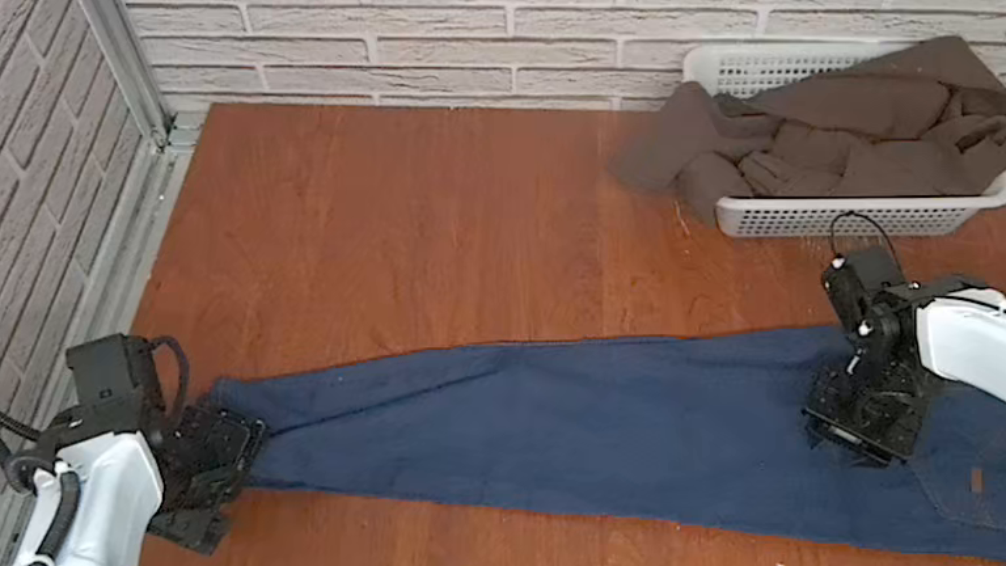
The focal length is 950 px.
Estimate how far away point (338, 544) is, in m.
0.892
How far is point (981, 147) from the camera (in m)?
1.055
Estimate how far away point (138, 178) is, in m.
1.229
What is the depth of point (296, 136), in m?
1.228
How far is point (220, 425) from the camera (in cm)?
80.5
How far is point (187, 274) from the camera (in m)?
1.085
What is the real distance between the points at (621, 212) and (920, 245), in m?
0.357
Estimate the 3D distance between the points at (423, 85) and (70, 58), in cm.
41.1
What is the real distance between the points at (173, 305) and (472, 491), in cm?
41.5
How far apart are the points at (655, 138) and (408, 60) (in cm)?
33.3
